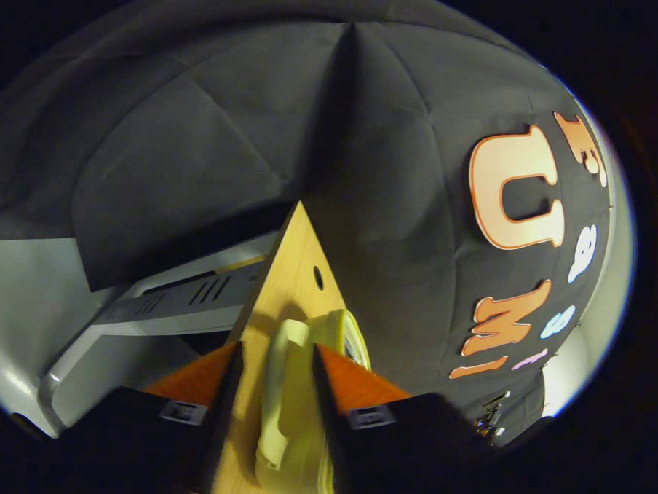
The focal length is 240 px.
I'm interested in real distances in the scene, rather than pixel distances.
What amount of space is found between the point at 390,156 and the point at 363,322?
56.8 cm

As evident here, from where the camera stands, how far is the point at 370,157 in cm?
43.2

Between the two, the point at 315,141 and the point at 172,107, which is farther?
the point at 315,141

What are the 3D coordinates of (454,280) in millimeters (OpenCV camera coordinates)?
(340, 96, 553)

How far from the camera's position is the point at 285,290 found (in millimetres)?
313

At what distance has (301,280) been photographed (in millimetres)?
388

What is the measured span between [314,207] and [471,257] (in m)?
0.415

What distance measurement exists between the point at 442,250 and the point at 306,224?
0.336 meters

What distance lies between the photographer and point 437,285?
0.573 meters

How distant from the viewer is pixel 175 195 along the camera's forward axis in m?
0.402

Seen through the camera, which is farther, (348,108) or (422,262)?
(422,262)

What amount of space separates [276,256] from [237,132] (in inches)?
11.20

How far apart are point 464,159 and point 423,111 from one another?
0.446ft

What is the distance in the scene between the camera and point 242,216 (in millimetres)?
512

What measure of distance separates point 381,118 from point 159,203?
19.76 inches

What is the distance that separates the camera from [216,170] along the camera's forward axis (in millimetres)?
410

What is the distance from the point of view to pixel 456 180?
0.424 m

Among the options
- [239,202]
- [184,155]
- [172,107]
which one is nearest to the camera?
[172,107]

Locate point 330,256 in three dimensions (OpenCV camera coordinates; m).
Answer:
(0.004, 0.027, 0.616)

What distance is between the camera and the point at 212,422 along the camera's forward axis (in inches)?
1.85

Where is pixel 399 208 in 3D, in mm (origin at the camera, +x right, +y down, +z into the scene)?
(155, -95, 485)

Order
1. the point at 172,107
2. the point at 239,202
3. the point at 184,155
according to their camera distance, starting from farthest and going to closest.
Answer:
the point at 239,202
the point at 184,155
the point at 172,107

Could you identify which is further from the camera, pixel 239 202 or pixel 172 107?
pixel 239 202
